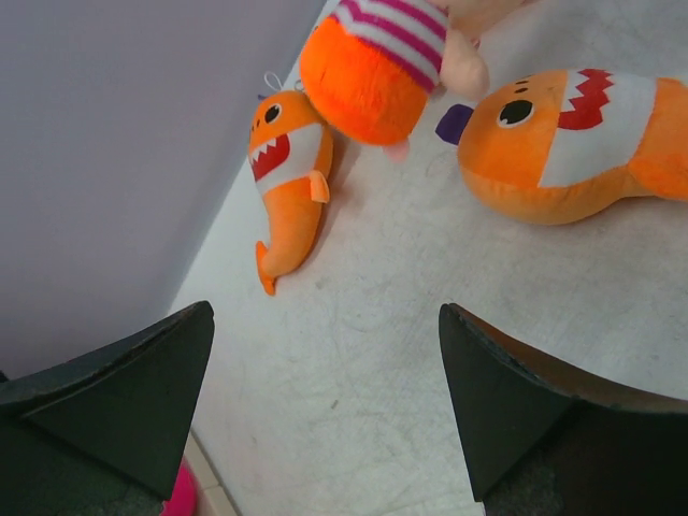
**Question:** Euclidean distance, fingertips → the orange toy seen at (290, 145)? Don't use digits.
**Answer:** thirty-two centimetres

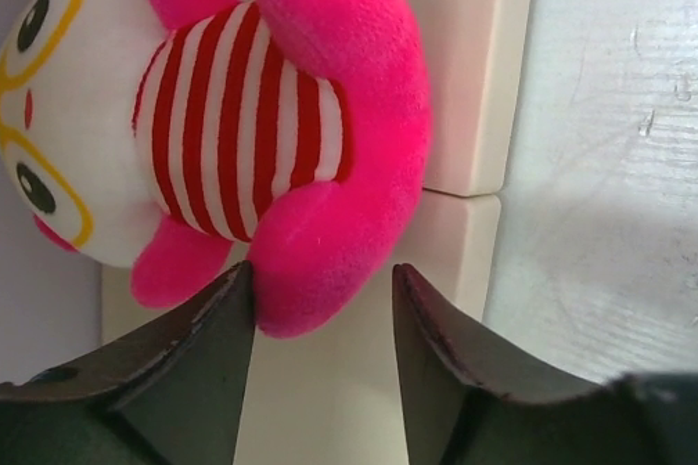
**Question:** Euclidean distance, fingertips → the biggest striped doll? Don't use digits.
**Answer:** six centimetres

